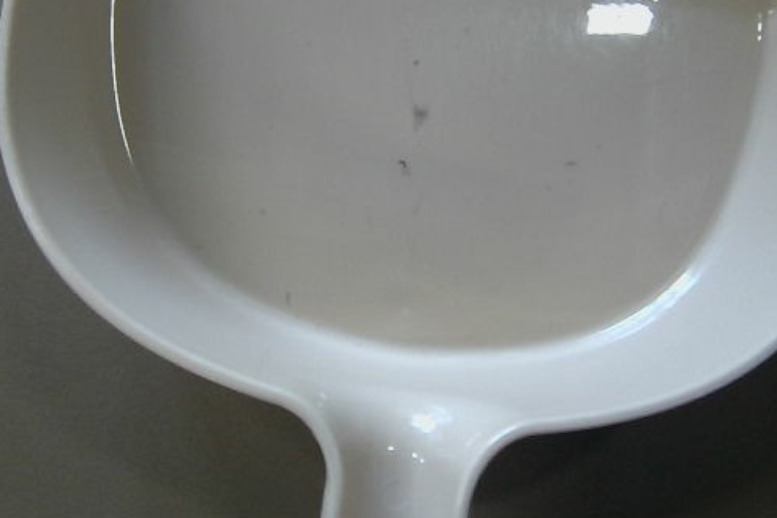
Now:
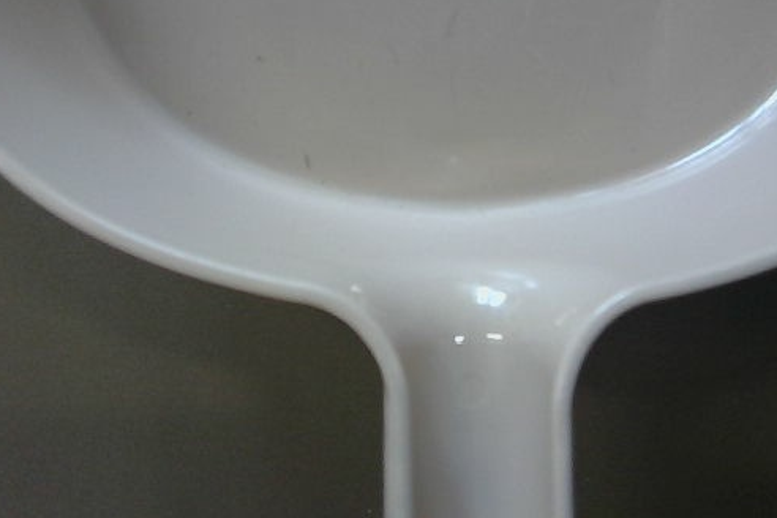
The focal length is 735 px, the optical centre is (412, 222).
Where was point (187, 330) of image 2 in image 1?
[178, 412]
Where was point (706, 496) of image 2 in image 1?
out of view
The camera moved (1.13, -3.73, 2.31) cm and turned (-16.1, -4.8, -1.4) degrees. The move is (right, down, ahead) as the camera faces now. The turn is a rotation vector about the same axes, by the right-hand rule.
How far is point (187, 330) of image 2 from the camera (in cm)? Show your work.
Match in image 1: (178, 412)
Lens distortion: small
Without the rotation = (178, 412) rotated by (16.1, 4.8, 1.4) degrees = (249, 195)
Shift in y = 195 - 330 = -135 px
Pixels from centre = 195 - 222 = -27 px
Depth = (focal length · move down - pixels from centre · move ahead) / shift = (735 · (-3.73) - (-27) · 2.31) / (-135) = (-2741.55 - (-62.37)) / (-135) = -2679.18 / (-135) = 19.8 cm
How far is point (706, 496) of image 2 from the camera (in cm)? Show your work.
Match in image 1: out of view, so can't triangulate
Depth by eye ≈ 20.0 cm
